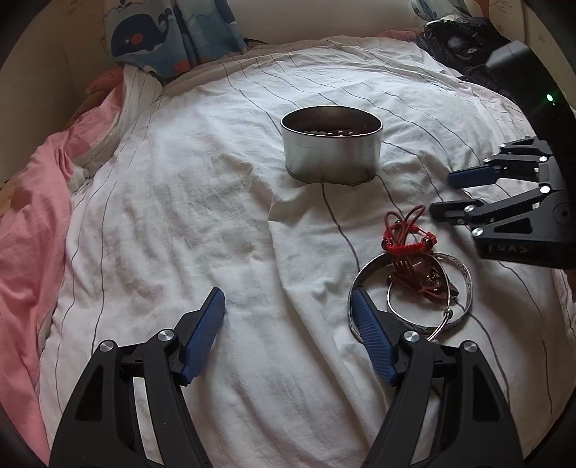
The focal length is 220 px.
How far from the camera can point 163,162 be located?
0.766ft

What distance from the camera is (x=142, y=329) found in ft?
0.392

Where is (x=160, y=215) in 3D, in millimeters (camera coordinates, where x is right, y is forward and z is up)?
(-116, 180, 18)

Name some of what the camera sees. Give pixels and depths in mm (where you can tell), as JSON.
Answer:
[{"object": "red cord bracelet", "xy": [409, 245]}, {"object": "pink blanket", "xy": [32, 202]}, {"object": "whale-print curtain", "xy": [144, 36]}, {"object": "round metal tin", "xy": [331, 158], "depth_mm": 168}]

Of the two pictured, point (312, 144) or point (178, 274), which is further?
point (312, 144)

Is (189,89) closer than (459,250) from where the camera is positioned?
No

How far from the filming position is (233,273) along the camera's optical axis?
137 millimetres

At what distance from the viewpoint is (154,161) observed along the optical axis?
0.242 m

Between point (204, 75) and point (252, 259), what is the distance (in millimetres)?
722

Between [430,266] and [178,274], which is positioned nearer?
[430,266]

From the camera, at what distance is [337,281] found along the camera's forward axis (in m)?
0.126

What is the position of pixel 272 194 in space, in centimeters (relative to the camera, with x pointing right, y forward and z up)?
(-1.0, 16.1, 3.0)

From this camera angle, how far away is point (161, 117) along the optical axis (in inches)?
16.99

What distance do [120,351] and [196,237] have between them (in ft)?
0.361

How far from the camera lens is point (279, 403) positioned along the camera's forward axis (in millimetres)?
79

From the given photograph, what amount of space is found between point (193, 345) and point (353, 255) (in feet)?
0.345

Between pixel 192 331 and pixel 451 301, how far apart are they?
0.140 meters

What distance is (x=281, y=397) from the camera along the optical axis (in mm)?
81
